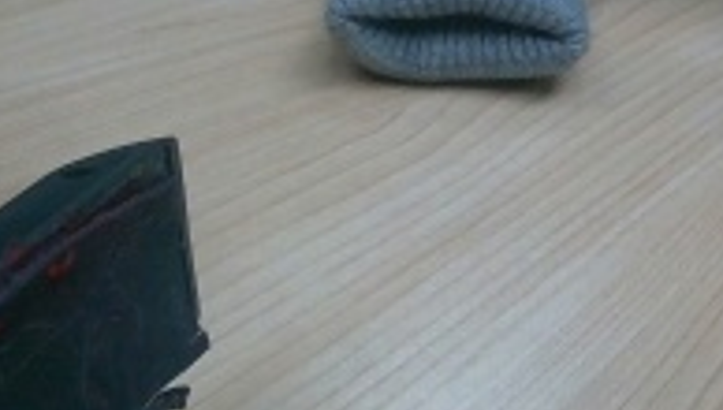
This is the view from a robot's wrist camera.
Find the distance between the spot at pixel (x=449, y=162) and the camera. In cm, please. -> Looks like 22.4cm.
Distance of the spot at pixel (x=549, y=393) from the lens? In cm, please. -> Looks like 16.0cm.
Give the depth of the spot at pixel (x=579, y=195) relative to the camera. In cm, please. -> It's 21.0cm away.
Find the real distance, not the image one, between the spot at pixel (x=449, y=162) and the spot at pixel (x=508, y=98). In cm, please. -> It's about 4.0cm.
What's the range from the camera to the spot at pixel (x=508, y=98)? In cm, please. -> Close to 25.0cm.
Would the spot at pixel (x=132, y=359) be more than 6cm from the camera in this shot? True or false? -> True.
